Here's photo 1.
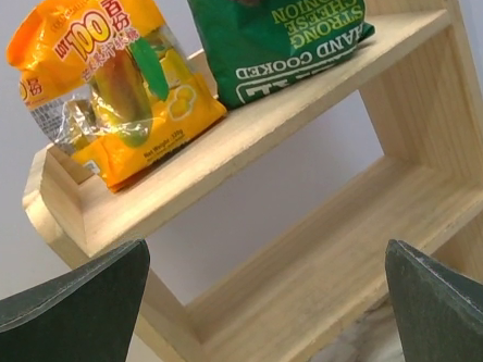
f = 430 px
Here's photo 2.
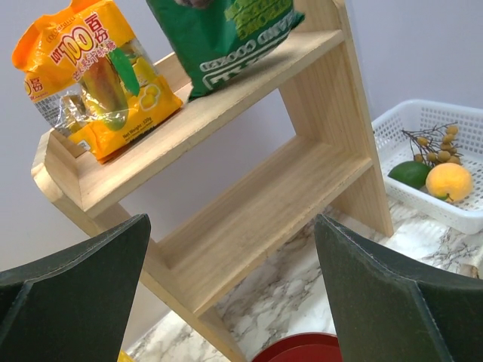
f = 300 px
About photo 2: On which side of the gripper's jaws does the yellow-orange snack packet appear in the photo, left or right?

left

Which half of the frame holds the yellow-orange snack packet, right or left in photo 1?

left

